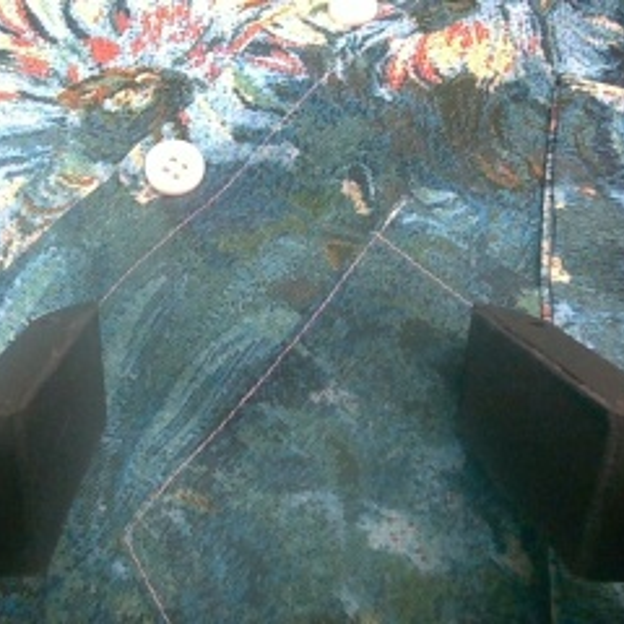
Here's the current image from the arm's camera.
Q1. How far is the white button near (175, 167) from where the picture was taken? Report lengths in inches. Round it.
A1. About 5 inches.

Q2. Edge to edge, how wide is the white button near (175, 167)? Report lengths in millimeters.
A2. Roughly 13 millimeters.

